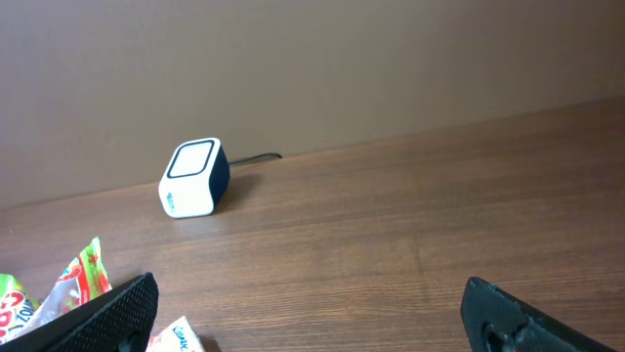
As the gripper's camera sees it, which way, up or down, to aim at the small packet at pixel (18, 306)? Nudge it down.
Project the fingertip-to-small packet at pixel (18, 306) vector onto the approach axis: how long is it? Close to 0.166 m.
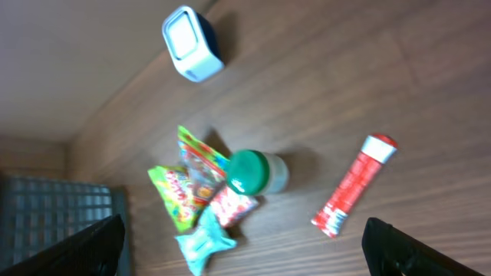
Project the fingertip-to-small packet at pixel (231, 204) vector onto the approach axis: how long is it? Close to 0.265 m.
